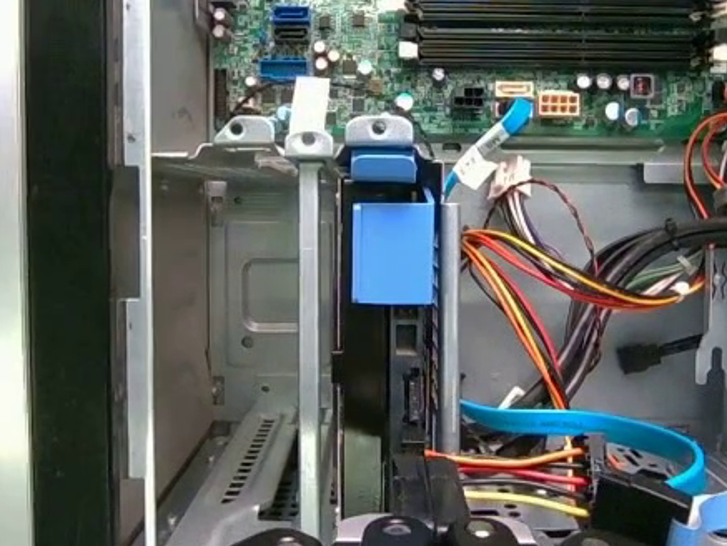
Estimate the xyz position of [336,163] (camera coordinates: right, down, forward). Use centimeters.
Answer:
(-0.7, -2.9, 17.2)

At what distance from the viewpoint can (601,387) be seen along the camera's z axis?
330 mm

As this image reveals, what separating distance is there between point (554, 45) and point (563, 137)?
4.3cm

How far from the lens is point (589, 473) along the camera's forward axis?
166 mm

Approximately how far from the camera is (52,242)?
154 millimetres

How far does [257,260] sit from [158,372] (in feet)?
0.322

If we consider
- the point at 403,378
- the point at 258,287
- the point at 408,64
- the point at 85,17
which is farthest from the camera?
the point at 258,287

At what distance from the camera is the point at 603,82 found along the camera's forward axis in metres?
0.290

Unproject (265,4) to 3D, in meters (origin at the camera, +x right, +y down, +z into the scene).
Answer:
(-0.045, -0.124, 0.298)

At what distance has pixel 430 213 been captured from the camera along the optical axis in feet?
0.552

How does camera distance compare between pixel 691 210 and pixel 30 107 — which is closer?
pixel 30 107

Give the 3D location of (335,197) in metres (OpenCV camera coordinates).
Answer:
(-0.008, -0.021, 0.178)

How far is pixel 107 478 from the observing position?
16.0 centimetres

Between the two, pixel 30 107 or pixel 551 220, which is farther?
pixel 551 220

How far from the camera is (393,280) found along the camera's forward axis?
17.0 cm

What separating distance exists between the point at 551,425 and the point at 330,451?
0.077m

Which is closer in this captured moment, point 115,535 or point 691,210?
point 115,535

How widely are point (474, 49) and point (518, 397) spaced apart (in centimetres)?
15.5

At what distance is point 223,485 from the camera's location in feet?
0.781

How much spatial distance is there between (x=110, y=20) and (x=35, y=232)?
0.052m

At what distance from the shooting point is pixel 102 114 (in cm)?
15.2

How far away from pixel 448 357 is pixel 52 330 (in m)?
0.100

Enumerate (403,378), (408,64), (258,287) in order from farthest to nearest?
(258,287) → (408,64) → (403,378)
